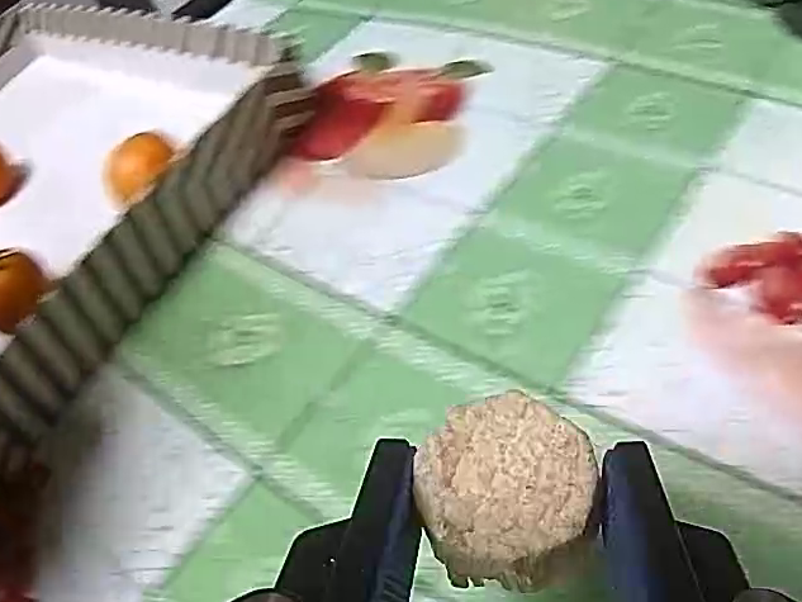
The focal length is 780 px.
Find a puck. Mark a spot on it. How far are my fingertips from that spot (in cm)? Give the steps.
Where the fingertips would meet: pixel (512, 478), depth ≈ 12.9 cm
Puck: pixel (507, 493), depth ≈ 10.9 cm
Forward = object depth − fingertip depth = 10.9 − 12.9 = -2.0 cm
Right of the fingertips ≈ -0.1 cm
Down from the fingertips ≈ -0.3 cm
Total distance = √(forward² + right² + down²) = √((-2.0)² + (-0.1)² + (-0.3)²) = 2.0 cm
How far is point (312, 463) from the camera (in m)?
0.198
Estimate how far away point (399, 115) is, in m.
0.300
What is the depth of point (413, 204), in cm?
26.1
